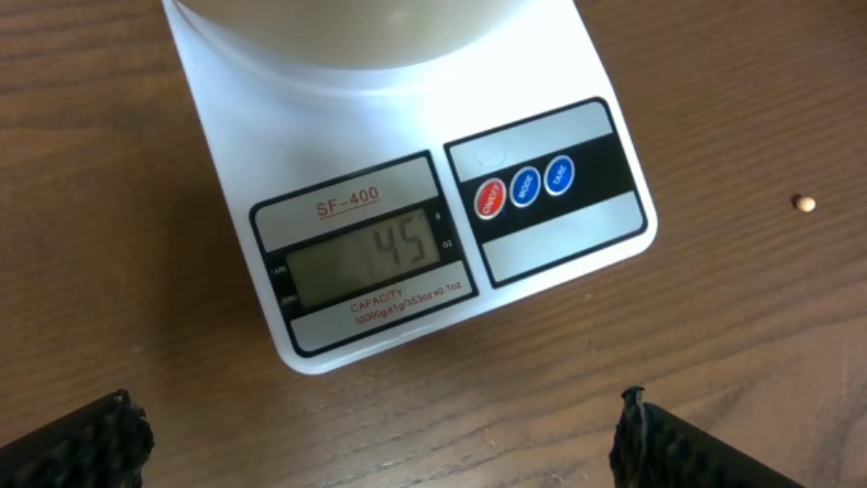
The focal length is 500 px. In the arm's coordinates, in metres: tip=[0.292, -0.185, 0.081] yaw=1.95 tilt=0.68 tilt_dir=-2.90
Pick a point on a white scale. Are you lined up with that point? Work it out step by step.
White scale: at (433, 181)
Where the gripper would land if it went straight down: (356, 398)
Error right in the picture ~ 0.025 m
Error up in the picture ~ 0.075 m
Picture right, in the arm's axes = (cos(yaw), sin(yaw)) = (cos(1.95), sin(1.95)) = (-0.370, 0.929)
Picture up, in the arm's axes = (-sin(yaw), cos(yaw)) = (-0.929, -0.370)
Move = error right * picture right + error up * picture up = 0.025 * (-0.370, 0.929) + 0.075 * (-0.929, -0.370) = (-0.079, -0.005) m
Target = tip + move = (0.292, -0.185) + (-0.079, -0.005) = (0.213, -0.190) m
Length of the move = sqrt((-0.079)**2 + (-0.005)**2) = 0.079 m
Lined up (within 0.02 m)? 0.079 >= 0.02, so no
